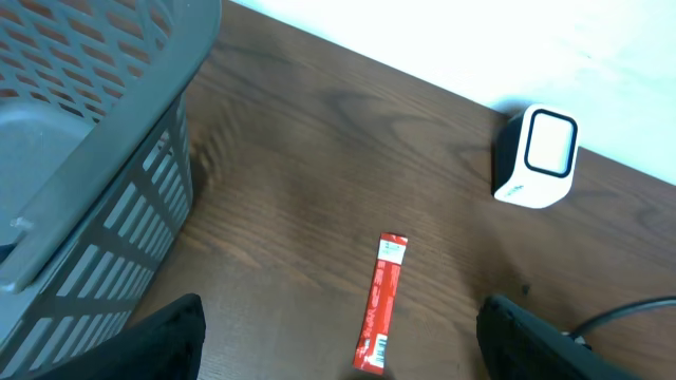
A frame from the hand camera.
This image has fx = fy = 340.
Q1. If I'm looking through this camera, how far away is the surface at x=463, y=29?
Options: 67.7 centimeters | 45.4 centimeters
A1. 45.4 centimeters

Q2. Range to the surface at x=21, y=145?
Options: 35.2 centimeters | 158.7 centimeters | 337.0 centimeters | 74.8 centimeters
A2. 35.2 centimeters

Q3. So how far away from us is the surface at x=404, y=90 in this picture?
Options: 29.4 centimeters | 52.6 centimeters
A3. 52.6 centimeters

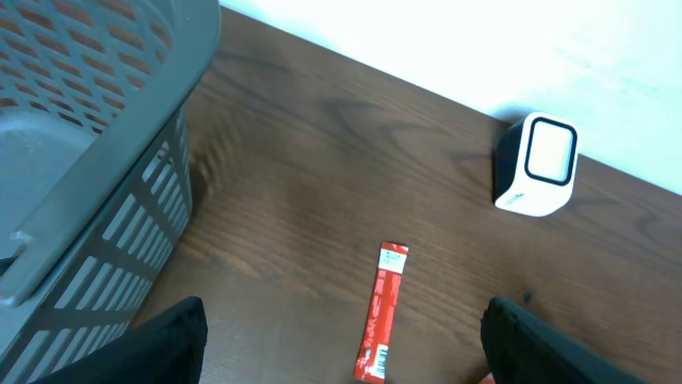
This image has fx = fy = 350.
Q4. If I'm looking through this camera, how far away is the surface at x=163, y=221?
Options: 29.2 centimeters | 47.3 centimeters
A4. 29.2 centimeters

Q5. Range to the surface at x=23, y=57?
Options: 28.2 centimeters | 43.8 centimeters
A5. 28.2 centimeters

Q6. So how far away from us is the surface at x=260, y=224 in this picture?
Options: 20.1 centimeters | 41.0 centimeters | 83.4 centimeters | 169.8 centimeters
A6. 41.0 centimeters

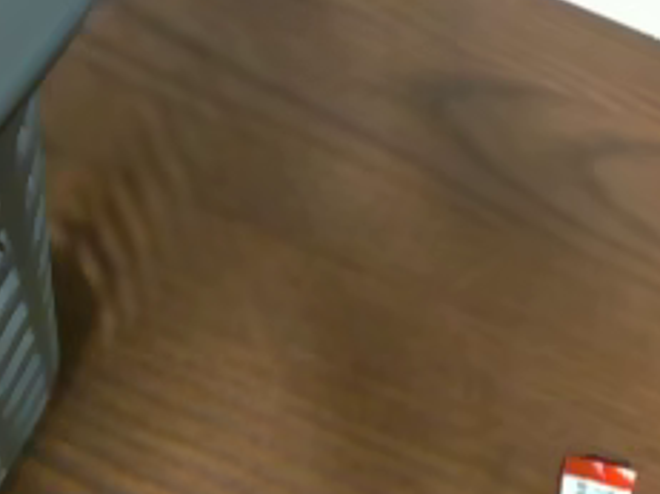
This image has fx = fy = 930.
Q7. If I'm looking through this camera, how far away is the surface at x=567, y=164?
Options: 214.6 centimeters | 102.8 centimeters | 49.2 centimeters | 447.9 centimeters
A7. 49.2 centimeters

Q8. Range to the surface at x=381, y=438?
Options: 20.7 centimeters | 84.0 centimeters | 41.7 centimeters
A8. 41.7 centimeters

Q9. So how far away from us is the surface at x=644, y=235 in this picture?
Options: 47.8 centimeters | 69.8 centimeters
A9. 47.8 centimeters

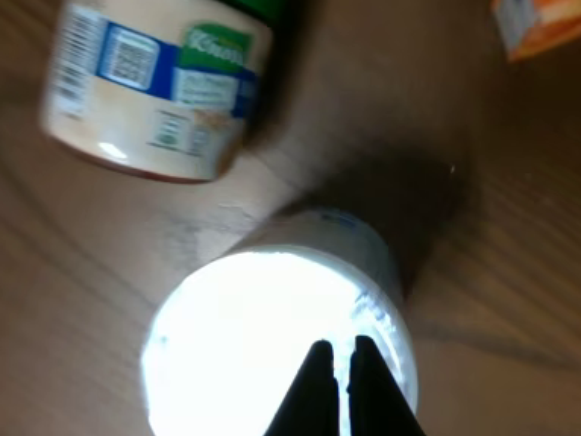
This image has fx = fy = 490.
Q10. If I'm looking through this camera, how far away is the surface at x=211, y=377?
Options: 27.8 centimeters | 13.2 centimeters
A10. 13.2 centimeters

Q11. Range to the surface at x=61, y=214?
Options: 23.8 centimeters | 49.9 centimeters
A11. 23.8 centimeters

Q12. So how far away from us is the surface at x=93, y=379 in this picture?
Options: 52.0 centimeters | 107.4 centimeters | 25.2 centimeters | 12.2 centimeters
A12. 25.2 centimeters

